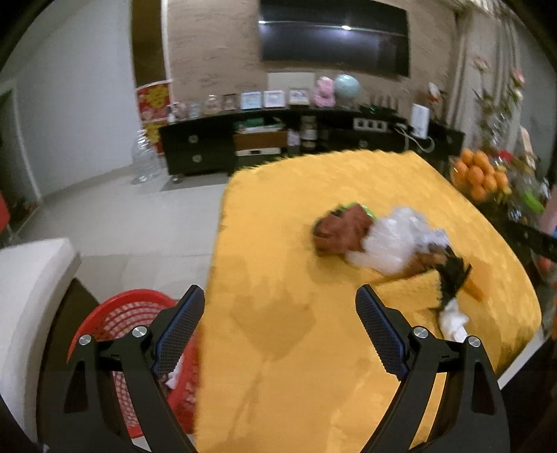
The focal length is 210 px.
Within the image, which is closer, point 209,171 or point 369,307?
point 369,307

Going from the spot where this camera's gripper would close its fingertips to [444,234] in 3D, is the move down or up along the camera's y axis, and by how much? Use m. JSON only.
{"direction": "up", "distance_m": 0.031}

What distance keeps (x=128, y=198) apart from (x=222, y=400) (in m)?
1.649

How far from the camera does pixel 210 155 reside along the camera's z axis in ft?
4.316

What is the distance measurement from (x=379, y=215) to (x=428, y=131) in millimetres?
1542

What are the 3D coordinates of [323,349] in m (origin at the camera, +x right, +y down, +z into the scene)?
(0.045, 0.119, 0.194)

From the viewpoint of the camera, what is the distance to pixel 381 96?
1356 mm

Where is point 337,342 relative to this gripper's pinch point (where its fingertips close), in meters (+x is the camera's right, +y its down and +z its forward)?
(0.061, 0.080, 0.068)

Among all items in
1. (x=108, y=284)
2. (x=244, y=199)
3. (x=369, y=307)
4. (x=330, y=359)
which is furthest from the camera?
(x=108, y=284)

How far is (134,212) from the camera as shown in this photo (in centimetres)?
116.8

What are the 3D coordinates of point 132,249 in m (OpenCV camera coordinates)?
(-0.735, 0.086, 0.903)

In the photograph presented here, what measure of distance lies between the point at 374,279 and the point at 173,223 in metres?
1.048

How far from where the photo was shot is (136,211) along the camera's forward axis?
3.850 feet

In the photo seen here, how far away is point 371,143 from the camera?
4.100 ft

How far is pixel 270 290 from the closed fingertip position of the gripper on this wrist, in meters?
0.130

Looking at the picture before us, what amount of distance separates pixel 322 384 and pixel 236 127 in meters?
1.435

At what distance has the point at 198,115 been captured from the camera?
1.218m

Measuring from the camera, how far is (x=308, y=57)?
1.175 m

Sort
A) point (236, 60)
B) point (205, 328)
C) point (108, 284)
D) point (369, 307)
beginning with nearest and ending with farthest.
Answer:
1. point (369, 307)
2. point (205, 328)
3. point (108, 284)
4. point (236, 60)

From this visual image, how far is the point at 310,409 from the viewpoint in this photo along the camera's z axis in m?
0.144

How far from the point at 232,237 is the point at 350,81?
4.623ft

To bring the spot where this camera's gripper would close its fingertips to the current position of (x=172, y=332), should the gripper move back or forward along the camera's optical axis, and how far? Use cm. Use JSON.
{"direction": "back", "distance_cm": 5.9}

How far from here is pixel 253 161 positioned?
55.20 inches

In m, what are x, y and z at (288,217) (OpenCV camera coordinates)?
(0.015, -0.024, 0.369)

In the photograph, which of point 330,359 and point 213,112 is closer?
point 330,359

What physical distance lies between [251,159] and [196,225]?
63.2cm
